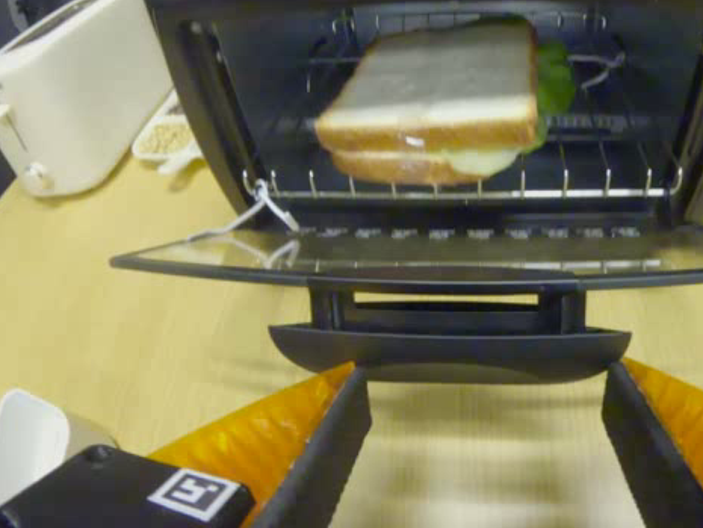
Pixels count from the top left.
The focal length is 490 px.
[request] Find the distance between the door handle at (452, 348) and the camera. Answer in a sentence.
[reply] The door handle at (452, 348) lies at roughly 14.5 centimetres from the camera.
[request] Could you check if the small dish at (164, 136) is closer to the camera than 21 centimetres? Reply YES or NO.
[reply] NO
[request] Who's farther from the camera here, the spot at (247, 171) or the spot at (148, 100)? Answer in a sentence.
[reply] Depth comparison of the spot at (247, 171) and the spot at (148, 100): the farther is the spot at (148, 100).
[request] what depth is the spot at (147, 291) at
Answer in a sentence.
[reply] The spot at (147, 291) lies at roughly 33.8 centimetres from the camera.
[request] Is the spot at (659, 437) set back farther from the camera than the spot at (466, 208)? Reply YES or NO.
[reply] NO
